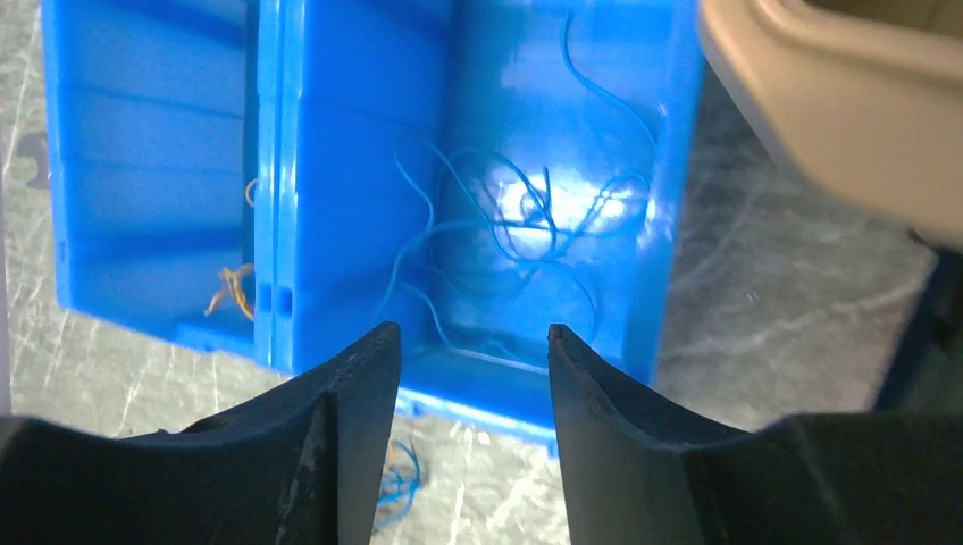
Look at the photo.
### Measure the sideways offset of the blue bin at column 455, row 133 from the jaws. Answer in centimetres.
left: 1.5 centimetres

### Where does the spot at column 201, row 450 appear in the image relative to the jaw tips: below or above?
below

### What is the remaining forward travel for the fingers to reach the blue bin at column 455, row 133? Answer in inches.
6.3 inches

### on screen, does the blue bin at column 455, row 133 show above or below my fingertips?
above

